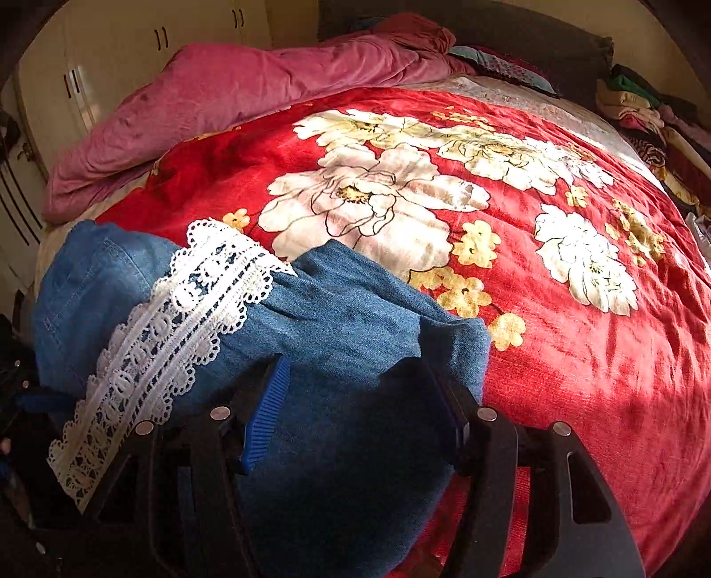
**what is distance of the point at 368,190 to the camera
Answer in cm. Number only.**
19.6

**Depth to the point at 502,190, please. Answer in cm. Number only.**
19.1

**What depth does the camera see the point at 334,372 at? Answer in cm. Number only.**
10.7

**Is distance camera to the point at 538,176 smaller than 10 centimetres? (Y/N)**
N

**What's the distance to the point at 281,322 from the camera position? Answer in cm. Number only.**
11.9

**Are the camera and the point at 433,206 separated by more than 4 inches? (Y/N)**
Y

